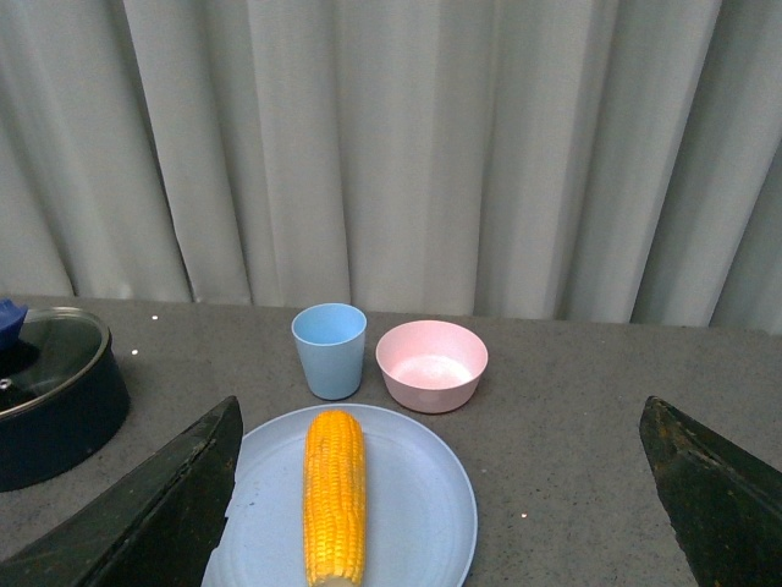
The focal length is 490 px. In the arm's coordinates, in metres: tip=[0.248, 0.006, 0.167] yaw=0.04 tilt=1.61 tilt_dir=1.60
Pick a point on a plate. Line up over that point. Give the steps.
Plate: pixel (422, 513)
Where the gripper would land: below the picture
Gap right in the picture ≈ 0.011 m
Gap up in the picture ≈ 0.195 m
Picture right, in the arm's axes = (cos(yaw), sin(yaw)) = (cos(0.04), sin(0.04)) = (0.999, 0.040)
Picture up, in the arm's axes = (-sin(yaw), cos(yaw)) = (-0.040, 0.999)
Move = gap right × picture right + gap up × picture up = 0.011 × (0.999, 0.040) + 0.195 × (-0.040, 0.999) = (0.003, 0.195) m
New position = tip + move = (0.248, 0.006) + (0.003, 0.195) = (0.251, 0.201) m
Distance to move = √(0.003² + 0.195²) = 0.195 m
Lined up already (within 0.02 m)? 0.195 ≥ 0.02, so no
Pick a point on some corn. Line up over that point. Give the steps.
Corn: pixel (335, 467)
Where the gripper would land: below the picture
Gap right in the picture ≈ -0.058 m
Gap up in the picture ≈ 0.202 m
Picture right, in the arm's axes = (cos(yaw), sin(yaw)) = (cos(0.04), sin(0.04)) = (0.999, 0.040)
Picture up, in the arm's axes = (-sin(yaw), cos(yaw)) = (-0.040, 0.999)
Move = gap right × picture right + gap up × picture up = -0.058 × (0.999, 0.040) + 0.202 × (-0.040, 0.999) = (-0.066, 0.199) m
New position = tip + move = (0.248, 0.006) + (-0.066, 0.199) = (0.182, 0.205) m
Distance to move = √((-0.066)² + 0.199²) = 0.210 m
Lined up already (within 0.02 m)? 0.210 ≥ 0.02, so no
